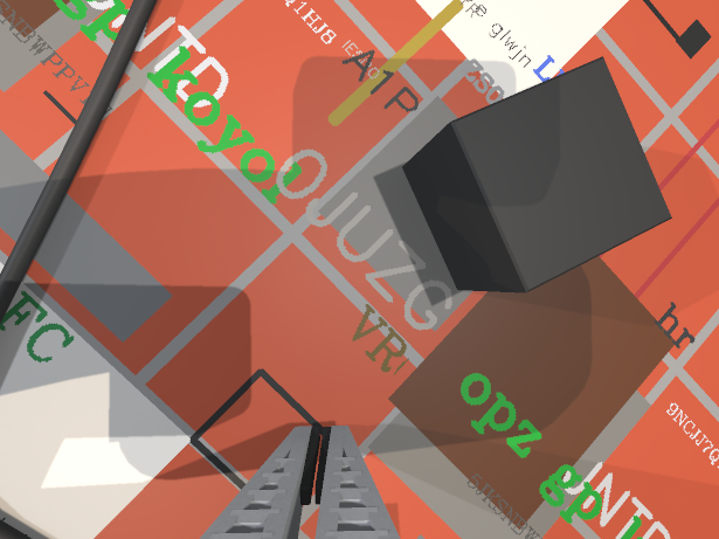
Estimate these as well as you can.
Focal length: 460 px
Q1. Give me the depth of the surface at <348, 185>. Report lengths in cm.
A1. 13 cm

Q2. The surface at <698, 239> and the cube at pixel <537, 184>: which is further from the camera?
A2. the surface at <698, 239>

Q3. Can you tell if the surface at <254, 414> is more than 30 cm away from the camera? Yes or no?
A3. no

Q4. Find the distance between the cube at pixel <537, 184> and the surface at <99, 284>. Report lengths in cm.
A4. 11 cm

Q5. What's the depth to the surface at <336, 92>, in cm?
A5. 13 cm

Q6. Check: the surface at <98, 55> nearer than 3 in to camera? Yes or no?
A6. no

